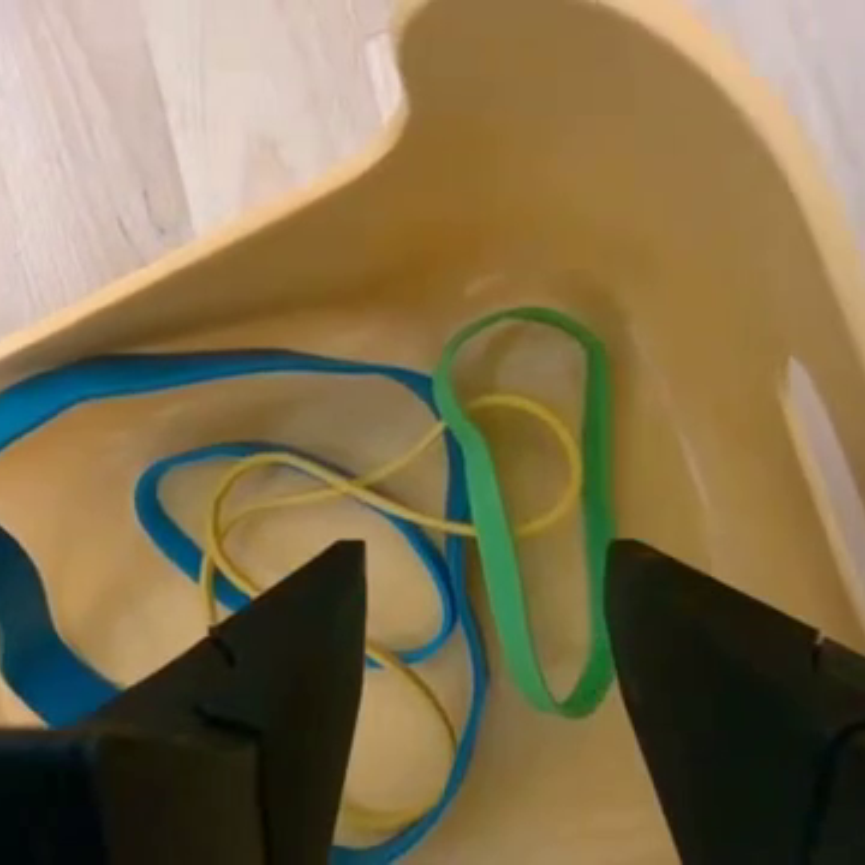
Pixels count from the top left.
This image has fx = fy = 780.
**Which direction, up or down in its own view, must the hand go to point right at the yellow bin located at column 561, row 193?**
Up.

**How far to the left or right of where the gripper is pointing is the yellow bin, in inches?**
Right by 0.5 inches.

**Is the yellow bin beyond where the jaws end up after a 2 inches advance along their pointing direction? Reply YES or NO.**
NO.

